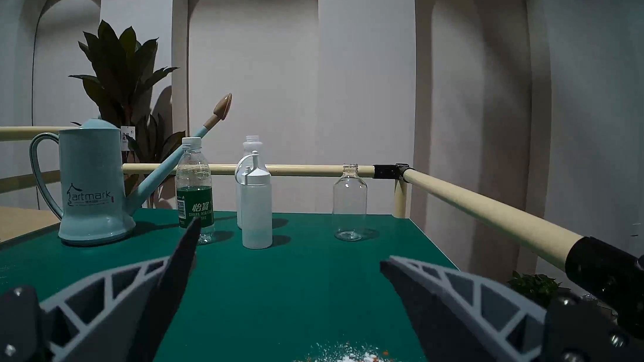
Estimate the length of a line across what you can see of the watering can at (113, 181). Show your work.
Real size ≈ 21.8 cm
Opposite edges: (96, 119), (128, 234)
Apparent size = √((128 − 96)² + (234 − 119)²) = 119 px
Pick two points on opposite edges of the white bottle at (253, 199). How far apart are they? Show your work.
Real size ≈ 5.0 cm
Opposite edges: (240, 201), (271, 198)
Apparent size = √((271 − 240)² + (201 − 198)²) = 31 px
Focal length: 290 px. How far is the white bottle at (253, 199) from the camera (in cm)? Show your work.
Depth = focal length × real size / apparent size = 290 × 5.0 / 31 = 46.8 cm
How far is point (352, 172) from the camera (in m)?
0.509
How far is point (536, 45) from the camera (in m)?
1.411
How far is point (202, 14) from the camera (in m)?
1.651
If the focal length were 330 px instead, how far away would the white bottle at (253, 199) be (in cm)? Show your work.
Depth = focal length × real size / apparent size = 330 × 5.0 / 31 = 53.2 cm
